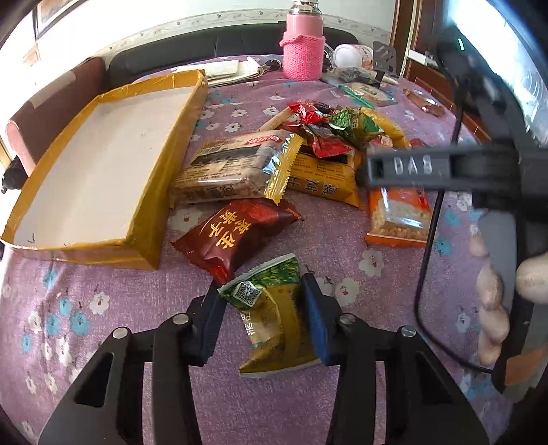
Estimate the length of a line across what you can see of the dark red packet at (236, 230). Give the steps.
Physical size ≈ 3.4 cm
Edges: (221, 209), (253, 255)
Size in the image = √((253 − 221)² + (255 − 209)²) = 56 px
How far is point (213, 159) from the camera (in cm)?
15.6
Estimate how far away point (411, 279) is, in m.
0.13
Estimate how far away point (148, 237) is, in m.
0.13
